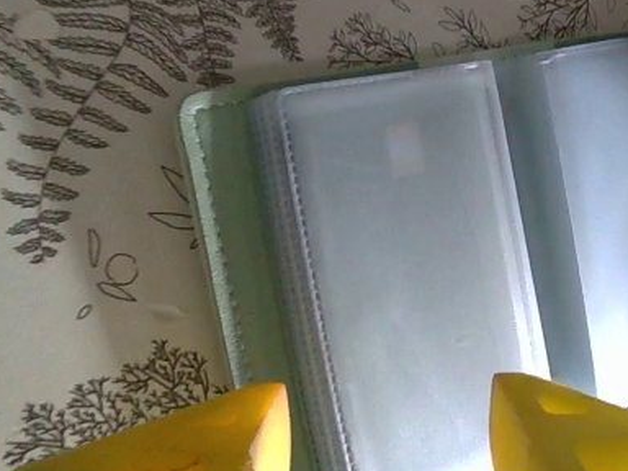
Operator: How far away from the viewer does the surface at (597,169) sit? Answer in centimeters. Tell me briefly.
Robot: The surface at (597,169) sits about 15.7 centimeters away.
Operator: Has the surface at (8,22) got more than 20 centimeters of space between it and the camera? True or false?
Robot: False
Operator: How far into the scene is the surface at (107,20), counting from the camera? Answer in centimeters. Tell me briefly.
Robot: 12.2 centimeters.
